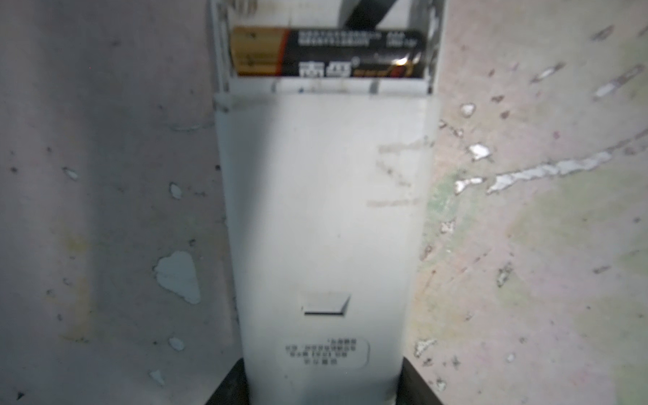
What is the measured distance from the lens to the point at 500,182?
0.076 meters

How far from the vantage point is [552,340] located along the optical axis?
0.089 metres

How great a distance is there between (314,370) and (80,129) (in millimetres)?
104

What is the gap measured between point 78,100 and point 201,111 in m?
0.039

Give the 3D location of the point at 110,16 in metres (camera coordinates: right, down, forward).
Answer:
(-0.058, -0.047, 0.071)

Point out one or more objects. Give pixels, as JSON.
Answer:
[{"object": "white remote control", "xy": [320, 234]}]

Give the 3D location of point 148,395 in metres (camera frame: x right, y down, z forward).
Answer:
(-0.086, 0.088, 0.109)

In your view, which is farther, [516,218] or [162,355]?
[162,355]

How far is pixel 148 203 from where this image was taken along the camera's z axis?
0.084m

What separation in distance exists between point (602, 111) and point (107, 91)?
14.1 cm

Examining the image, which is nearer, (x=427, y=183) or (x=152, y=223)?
(x=427, y=183)

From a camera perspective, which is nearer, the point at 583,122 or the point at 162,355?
the point at 583,122

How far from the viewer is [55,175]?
8.3 centimetres

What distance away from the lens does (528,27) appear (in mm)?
66

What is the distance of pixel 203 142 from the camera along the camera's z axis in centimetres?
7.8

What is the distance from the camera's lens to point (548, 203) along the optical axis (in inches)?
3.01

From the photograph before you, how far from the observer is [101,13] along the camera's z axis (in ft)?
0.233

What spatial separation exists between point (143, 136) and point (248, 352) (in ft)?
0.237
